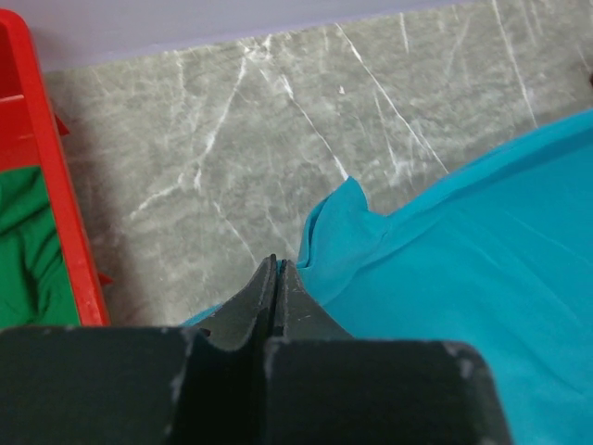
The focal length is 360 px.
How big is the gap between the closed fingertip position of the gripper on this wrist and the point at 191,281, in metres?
0.19

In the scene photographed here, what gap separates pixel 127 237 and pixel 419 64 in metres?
0.38

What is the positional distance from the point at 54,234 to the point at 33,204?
0.084 feet

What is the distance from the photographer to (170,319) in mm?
302

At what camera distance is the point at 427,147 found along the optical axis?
0.40 metres

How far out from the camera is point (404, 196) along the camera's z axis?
375mm

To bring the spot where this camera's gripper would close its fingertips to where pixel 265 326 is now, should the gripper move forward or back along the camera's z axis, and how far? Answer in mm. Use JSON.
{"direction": "back", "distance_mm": 66}

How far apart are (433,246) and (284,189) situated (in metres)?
0.16

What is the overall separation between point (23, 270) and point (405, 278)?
318mm

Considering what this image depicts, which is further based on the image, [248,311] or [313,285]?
[313,285]

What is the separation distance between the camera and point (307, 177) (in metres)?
0.36

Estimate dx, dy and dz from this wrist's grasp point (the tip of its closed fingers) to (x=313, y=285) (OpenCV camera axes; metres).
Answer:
(0.022, 0.036, 0.174)

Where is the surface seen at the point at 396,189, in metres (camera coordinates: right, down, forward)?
(0.104, -0.036, 0.375)

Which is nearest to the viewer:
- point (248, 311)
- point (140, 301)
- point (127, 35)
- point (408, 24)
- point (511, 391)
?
point (248, 311)

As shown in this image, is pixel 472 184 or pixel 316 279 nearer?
pixel 316 279

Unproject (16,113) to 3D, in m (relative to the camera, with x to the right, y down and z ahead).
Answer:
(-0.254, -0.101, 0.327)

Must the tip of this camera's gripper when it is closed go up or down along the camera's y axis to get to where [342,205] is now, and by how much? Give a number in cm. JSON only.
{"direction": "up", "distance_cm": 3.6}

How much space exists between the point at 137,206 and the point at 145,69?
150 mm

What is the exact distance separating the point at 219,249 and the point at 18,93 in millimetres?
235

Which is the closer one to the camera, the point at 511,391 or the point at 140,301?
the point at 140,301

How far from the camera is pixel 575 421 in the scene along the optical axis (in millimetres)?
327

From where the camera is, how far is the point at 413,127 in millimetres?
404

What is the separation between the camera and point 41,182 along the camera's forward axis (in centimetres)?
27.2

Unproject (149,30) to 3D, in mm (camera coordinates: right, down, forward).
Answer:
(-145, -194, 357)

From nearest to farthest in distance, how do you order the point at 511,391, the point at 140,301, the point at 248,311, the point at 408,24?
the point at 248,311, the point at 140,301, the point at 511,391, the point at 408,24

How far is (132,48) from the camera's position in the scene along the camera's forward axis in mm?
368

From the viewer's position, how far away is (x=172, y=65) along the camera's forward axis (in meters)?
0.38
